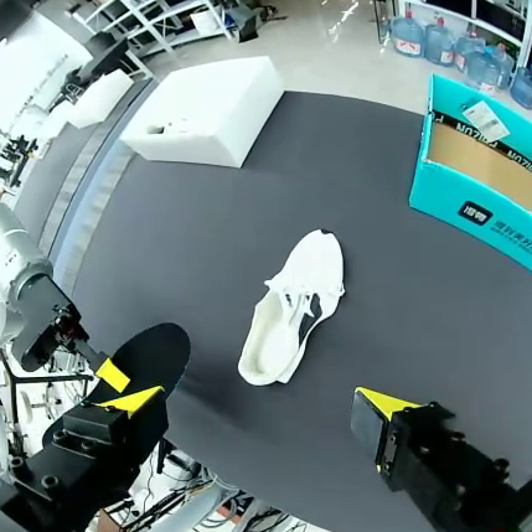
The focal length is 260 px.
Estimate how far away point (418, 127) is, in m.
0.441
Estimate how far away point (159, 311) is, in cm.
59.1
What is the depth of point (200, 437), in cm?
50.9
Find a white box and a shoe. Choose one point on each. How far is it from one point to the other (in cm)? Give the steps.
White box: at (205, 117), depth ~ 52.1 cm
Shoe: at (306, 290), depth ~ 40.5 cm
Difference in the image plane ~ 48.2 cm
Depth difference = 52.1 - 40.5 = 11.6 cm
Straight-line distance = sqrt(difference in the image plane**2 + depth difference**2) = sqrt(48.2**2 + 11.6**2) = 49.6 cm
